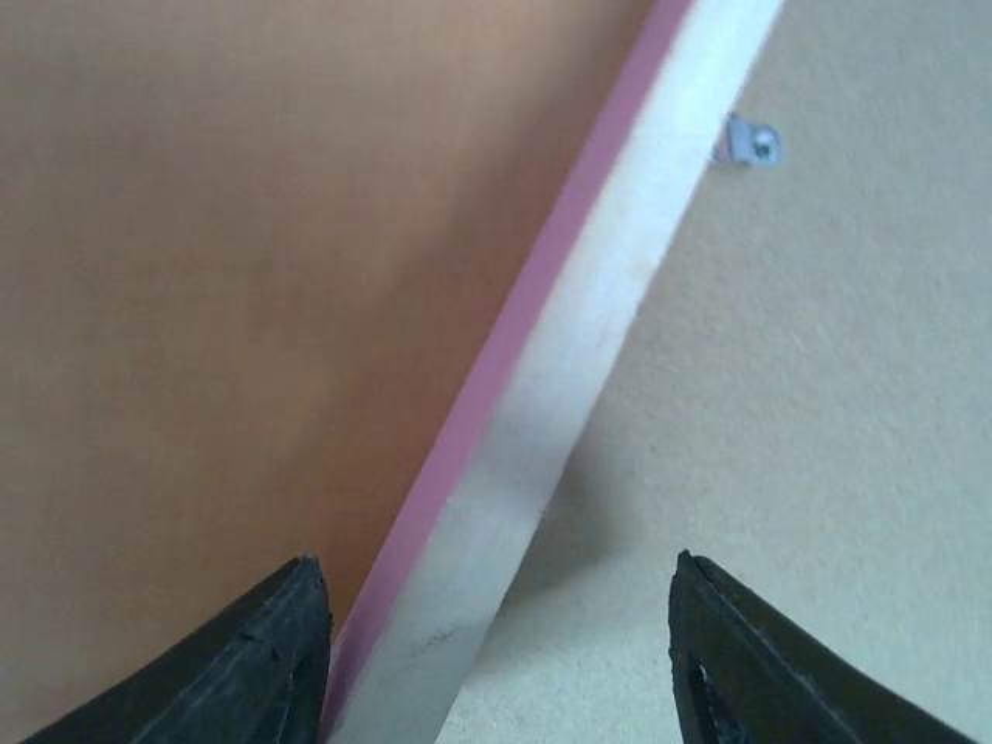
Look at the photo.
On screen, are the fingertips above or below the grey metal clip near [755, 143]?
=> below
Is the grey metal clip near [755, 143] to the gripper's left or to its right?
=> right
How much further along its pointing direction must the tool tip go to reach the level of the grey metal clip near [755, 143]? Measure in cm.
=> 5.9cm
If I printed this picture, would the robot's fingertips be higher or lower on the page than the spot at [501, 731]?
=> higher
